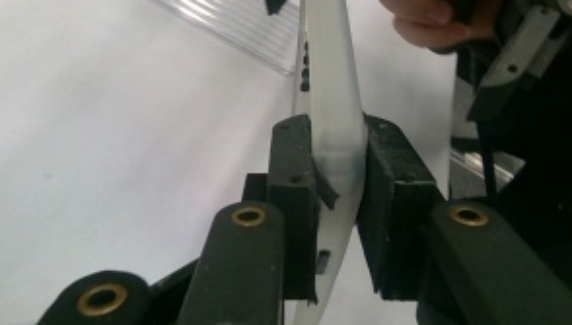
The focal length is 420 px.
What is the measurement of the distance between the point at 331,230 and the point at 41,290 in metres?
0.15

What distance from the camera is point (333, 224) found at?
0.11 meters

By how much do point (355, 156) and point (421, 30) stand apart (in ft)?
0.55

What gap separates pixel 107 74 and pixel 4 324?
151mm

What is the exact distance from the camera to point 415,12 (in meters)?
0.22

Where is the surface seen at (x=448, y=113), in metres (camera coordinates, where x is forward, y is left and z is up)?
(0.398, -0.155, 0.046)

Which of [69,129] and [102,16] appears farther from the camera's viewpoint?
[102,16]

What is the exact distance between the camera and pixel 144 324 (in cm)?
5.8

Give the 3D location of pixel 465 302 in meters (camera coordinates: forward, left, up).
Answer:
(0.060, -0.025, -0.020)

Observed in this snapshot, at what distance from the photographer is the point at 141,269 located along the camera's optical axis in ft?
0.71

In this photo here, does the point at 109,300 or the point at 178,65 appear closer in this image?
the point at 109,300

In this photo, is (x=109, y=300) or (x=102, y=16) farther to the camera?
(x=102, y=16)

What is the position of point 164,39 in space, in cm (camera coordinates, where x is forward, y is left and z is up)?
(30.0, 8.8, 8.9)

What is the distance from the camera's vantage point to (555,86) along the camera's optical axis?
27.3cm

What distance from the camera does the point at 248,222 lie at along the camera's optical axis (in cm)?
7.2

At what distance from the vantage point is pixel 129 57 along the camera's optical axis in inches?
11.02

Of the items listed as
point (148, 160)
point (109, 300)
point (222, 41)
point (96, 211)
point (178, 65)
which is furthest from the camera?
point (222, 41)

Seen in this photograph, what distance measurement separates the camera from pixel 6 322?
0.598 feet

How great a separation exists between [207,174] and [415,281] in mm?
191

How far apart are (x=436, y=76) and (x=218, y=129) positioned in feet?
0.82

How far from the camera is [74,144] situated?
0.23 metres

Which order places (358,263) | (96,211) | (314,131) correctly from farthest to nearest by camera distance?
(358,263) > (96,211) > (314,131)

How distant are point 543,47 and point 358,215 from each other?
99 millimetres
